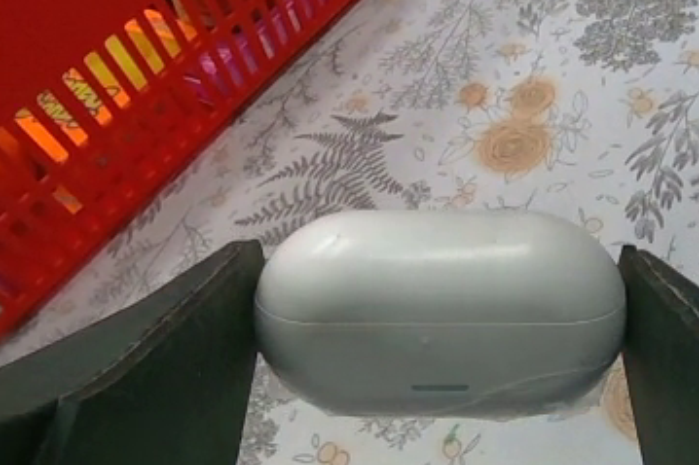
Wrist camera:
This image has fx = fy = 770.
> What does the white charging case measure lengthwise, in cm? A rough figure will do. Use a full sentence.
In the real world, the longest dimension of the white charging case is about 6 centimetres.
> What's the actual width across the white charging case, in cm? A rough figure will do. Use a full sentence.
In reality, the white charging case is 3 centimetres wide.
